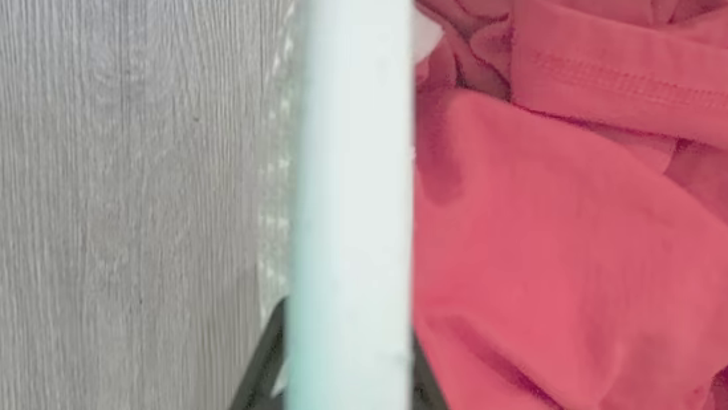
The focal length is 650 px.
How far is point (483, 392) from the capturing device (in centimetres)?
17.0

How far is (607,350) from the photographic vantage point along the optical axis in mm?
176

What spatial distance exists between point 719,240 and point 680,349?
0.032 m

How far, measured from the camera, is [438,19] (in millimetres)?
186

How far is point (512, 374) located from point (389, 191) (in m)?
0.125

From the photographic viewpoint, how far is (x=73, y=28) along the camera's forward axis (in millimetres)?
380

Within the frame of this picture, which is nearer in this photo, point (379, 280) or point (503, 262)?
point (379, 280)

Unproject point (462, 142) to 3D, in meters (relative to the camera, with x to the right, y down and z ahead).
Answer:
(0.026, -0.017, 0.174)

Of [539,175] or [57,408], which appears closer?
[539,175]

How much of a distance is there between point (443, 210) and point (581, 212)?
0.133 feet

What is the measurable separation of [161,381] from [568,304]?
298 millimetres

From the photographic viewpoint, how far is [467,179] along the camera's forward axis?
0.172 m

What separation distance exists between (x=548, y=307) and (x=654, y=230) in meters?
0.037

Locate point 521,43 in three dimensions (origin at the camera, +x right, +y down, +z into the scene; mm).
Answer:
(42, -43, 175)

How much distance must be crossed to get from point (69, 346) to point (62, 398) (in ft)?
0.103

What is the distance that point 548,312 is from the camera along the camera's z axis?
0.574ft

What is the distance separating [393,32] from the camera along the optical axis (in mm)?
68

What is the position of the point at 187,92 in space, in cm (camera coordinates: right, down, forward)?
(-10.9, -7.0, 40.1)

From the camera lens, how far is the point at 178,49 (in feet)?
1.311

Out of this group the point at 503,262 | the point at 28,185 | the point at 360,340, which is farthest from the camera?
the point at 28,185

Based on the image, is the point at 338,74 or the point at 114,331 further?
the point at 114,331

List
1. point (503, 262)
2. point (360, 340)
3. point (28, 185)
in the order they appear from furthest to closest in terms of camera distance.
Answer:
point (28, 185)
point (503, 262)
point (360, 340)

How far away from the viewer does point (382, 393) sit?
61mm
